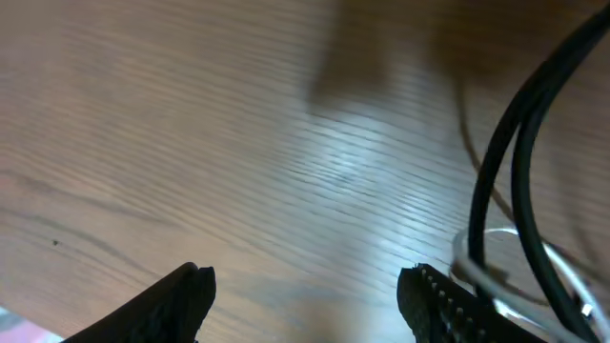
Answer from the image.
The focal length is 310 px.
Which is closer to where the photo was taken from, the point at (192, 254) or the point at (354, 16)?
the point at (354, 16)
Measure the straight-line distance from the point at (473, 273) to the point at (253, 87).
about 5.6 inches
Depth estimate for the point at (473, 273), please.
about 6.0 inches
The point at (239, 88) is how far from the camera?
about 5.8 inches
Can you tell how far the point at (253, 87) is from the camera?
about 5.7 inches
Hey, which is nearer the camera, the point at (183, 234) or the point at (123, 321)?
the point at (123, 321)
